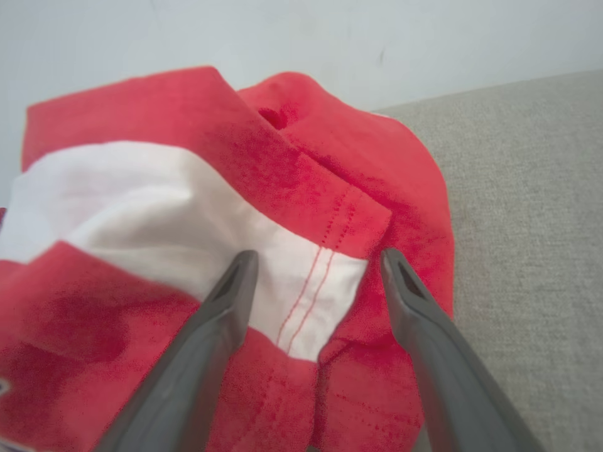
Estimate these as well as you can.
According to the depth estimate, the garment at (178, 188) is 9.1 cm from the camera.
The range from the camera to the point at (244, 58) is 43.1 cm.
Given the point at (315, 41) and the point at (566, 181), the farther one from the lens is the point at (315, 41).
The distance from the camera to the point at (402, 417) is 8.6 cm.
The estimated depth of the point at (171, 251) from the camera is 9.2 cm.
